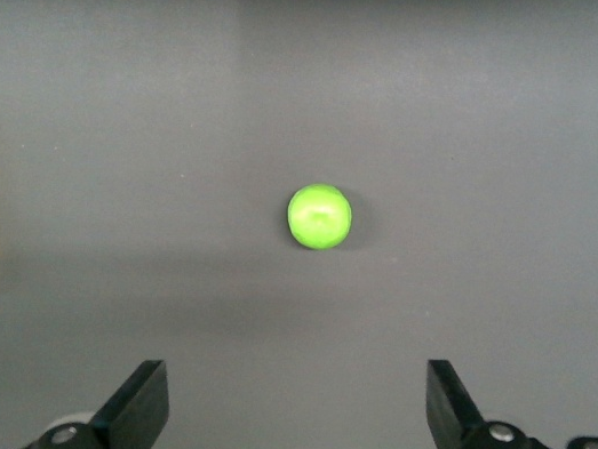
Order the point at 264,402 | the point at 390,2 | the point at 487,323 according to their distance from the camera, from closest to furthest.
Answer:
the point at 390,2, the point at 487,323, the point at 264,402

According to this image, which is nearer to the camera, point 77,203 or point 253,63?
point 253,63

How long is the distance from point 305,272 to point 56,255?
336 millimetres

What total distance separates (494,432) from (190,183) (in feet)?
1.687

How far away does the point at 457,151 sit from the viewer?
0.540 metres

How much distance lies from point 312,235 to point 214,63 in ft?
0.796

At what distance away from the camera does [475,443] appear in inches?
3.99

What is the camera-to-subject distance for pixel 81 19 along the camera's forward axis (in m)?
0.541

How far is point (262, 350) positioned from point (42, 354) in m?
0.312

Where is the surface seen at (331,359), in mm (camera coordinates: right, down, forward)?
(44, 185, 608)

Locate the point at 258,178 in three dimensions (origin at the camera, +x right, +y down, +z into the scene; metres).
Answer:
(-0.050, -0.058, 0.565)

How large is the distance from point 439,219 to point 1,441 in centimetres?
70.7

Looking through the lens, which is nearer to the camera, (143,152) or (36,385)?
(143,152)

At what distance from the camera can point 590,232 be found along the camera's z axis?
54.8 cm

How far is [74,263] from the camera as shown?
0.605 metres

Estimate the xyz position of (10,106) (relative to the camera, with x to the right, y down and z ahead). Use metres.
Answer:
(-0.364, -0.149, 0.569)

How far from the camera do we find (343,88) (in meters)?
0.535

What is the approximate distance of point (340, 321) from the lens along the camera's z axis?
1.955 feet

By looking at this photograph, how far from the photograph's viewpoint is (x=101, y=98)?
0.559 meters

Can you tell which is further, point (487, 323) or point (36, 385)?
point (36, 385)

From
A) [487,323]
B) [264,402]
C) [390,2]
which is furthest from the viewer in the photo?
[264,402]

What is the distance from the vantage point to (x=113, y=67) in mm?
550

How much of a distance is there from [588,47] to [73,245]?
27.31 inches
